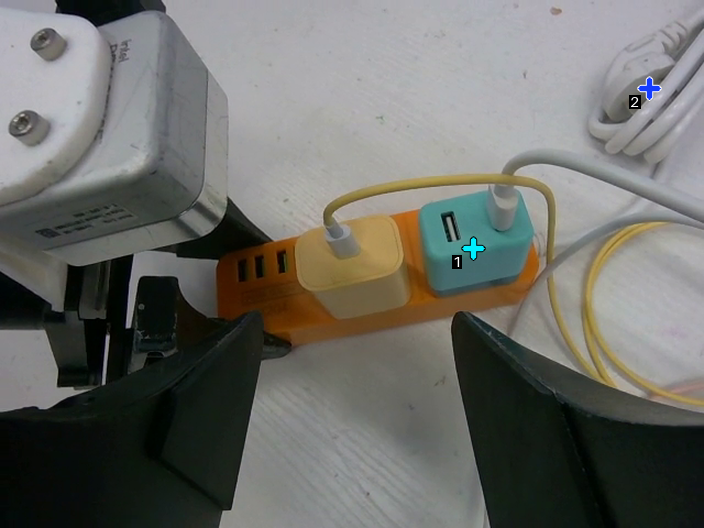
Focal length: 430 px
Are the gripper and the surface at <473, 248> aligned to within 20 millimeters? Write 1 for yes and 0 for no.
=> 0
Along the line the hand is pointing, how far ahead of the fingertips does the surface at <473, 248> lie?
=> 30 millimeters.
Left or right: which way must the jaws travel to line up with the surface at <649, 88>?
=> Right.
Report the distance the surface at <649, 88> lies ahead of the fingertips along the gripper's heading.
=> 119 millimeters.
